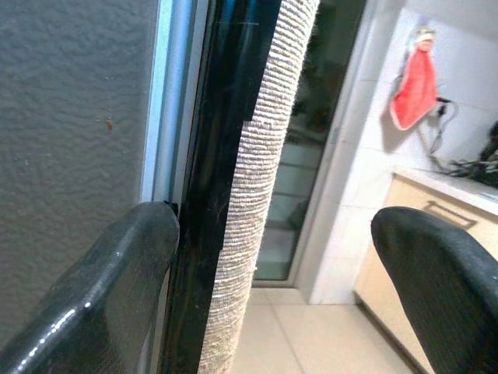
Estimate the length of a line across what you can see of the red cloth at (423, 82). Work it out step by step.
Real size: about 13.4 cm
Opposite edges: (402, 74), (437, 87)
Size in pixels = sqrt((437 - 402)^2 + (87 - 74)^2) = 37 px
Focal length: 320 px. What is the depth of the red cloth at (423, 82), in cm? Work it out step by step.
Depth = focal length * real size / size in pixels = 320 * 13.4 / 37 = 115.9 cm
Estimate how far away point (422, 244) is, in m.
0.077
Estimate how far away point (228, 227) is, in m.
0.105
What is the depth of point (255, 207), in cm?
10.9
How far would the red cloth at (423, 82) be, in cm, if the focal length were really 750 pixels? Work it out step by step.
Depth = focal length * real size / size in pixels = 750 * 13.4 / 37 = 271.6 cm
